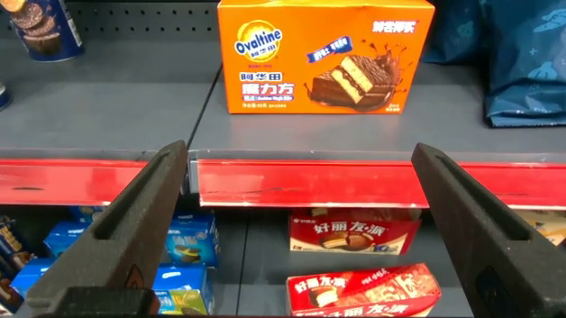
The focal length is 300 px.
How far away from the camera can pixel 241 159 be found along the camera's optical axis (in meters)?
0.241

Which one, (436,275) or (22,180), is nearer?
(22,180)

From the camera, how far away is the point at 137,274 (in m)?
0.077

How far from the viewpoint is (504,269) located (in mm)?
72

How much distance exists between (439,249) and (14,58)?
796 millimetres

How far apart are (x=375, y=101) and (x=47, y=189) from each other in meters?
0.308

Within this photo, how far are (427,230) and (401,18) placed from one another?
0.516 metres

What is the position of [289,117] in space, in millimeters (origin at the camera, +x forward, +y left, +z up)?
(284, -7, 40)

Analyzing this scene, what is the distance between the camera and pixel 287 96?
0.900ft

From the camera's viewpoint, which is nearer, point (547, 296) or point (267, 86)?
point (547, 296)

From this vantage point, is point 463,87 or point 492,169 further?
point 463,87

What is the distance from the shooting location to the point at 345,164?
0.240 m

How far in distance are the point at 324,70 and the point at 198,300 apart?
39.2 cm

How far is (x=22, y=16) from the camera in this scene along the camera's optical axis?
1.160ft

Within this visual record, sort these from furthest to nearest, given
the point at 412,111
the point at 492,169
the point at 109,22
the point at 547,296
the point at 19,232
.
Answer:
the point at 19,232 → the point at 109,22 → the point at 412,111 → the point at 492,169 → the point at 547,296

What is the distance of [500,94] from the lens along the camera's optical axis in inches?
10.76

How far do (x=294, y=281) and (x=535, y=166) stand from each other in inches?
13.81

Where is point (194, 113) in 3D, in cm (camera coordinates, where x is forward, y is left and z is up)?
(29.7, 8.9, 4.7)

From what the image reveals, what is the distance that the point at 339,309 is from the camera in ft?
1.420

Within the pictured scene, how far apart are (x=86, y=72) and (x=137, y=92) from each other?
10.4 centimetres

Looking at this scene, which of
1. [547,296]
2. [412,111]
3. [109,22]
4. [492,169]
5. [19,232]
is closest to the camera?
[547,296]

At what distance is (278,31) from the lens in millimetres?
235

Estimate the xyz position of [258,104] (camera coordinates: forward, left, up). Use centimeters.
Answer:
(27.8, 2.3, 5.2)
